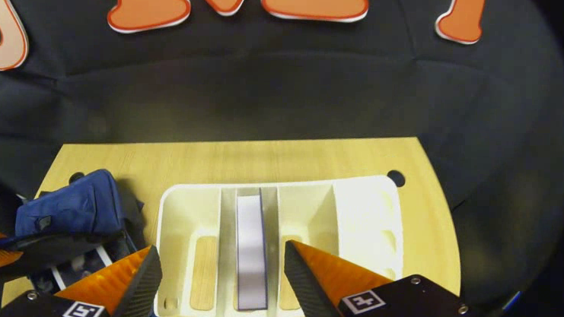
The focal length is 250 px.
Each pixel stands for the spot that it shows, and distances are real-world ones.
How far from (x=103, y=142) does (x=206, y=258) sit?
42.5cm

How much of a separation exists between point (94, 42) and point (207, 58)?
183 mm

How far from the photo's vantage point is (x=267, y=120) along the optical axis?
50.2 centimetres

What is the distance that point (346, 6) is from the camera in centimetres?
29.0

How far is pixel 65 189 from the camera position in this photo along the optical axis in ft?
1.162

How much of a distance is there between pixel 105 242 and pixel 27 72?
393mm

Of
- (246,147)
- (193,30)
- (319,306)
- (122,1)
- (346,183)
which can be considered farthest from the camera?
(246,147)

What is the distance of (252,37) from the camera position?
12.54 inches

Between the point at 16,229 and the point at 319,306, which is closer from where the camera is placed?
the point at 319,306

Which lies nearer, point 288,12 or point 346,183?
point 288,12

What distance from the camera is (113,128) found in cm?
44.9

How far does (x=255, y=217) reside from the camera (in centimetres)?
26.8

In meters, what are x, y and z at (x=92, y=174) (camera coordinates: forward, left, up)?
(0.381, 0.373, -0.043)

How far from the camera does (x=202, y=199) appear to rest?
0.358 meters

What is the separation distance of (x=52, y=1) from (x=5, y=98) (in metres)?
0.305

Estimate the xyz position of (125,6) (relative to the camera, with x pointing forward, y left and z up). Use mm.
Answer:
(212, 188, 232)

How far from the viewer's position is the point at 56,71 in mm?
259

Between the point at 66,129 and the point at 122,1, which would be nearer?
the point at 122,1

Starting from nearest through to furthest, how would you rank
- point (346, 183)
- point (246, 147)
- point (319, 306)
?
point (319, 306) < point (346, 183) < point (246, 147)

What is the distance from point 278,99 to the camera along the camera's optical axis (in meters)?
0.451

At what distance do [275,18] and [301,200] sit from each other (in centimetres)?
31.2

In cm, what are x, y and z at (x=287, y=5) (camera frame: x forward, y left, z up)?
(27.8, -2.5, 23.5)

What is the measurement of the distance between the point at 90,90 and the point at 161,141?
0.244 m
